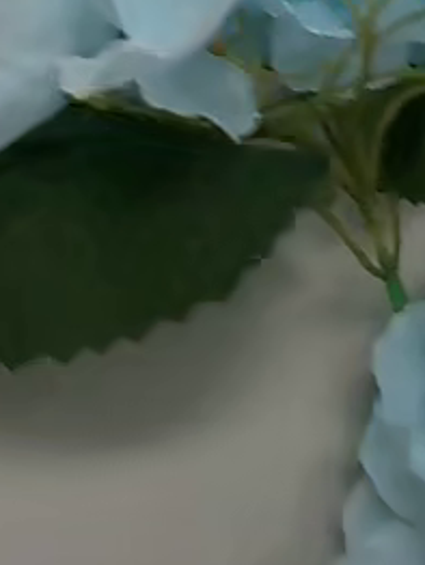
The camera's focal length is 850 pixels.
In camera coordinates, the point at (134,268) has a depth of 145mm.
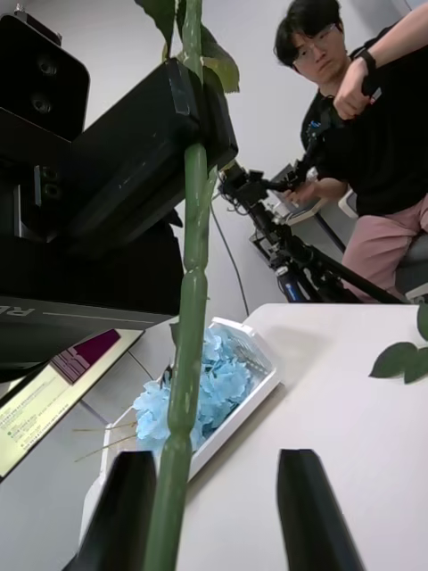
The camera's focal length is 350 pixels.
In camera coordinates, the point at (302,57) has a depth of 1063mm.
